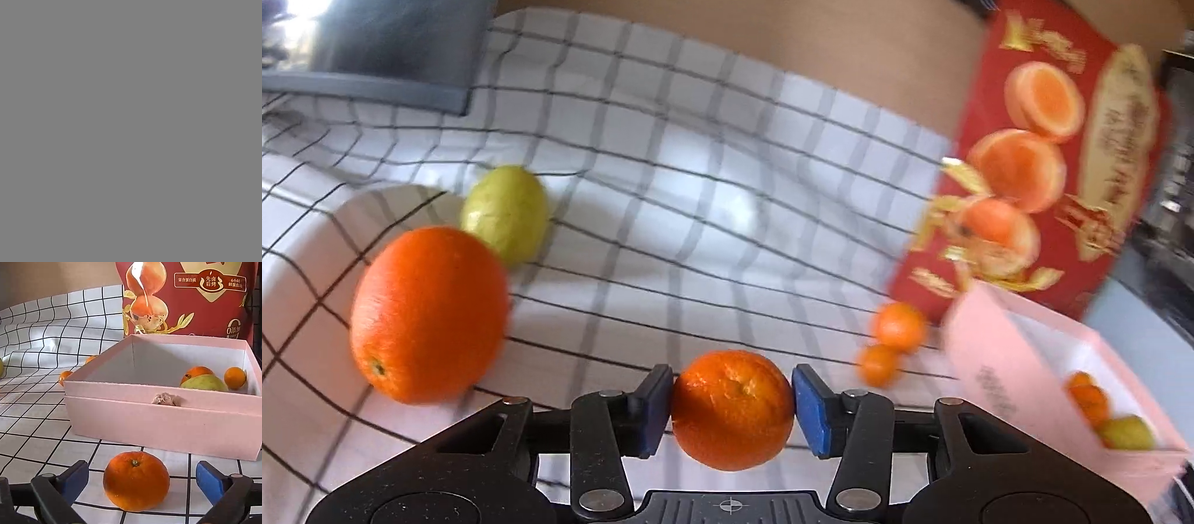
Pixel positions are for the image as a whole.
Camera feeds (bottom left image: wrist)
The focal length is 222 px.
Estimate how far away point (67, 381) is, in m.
0.212
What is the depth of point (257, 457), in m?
0.191
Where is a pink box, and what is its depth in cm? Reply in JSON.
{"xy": [169, 425], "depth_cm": 19.7}
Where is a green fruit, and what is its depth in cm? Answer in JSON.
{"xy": [204, 384], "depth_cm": 20.7}
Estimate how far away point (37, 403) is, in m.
0.322
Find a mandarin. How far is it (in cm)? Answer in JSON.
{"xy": [135, 480], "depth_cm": 12.4}
